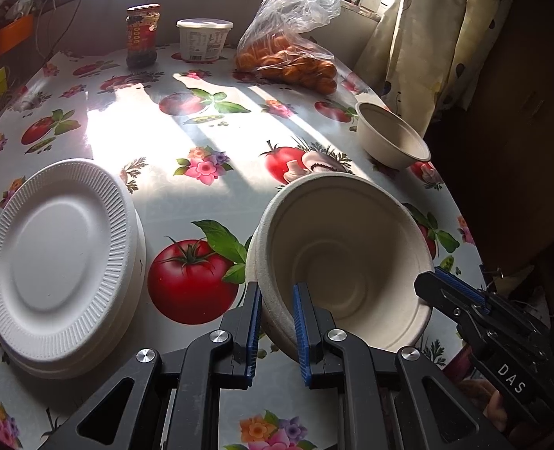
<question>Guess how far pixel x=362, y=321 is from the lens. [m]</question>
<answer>about 0.163 m</answer>
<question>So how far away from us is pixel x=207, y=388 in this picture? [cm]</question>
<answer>about 5.4 cm</answer>
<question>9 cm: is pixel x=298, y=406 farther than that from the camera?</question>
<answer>yes</answer>
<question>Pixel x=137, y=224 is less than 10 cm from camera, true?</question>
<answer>no</answer>
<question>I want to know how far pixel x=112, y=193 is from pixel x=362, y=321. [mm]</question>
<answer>about 215 mm</answer>
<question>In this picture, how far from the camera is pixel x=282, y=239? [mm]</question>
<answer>about 157 mm</answer>
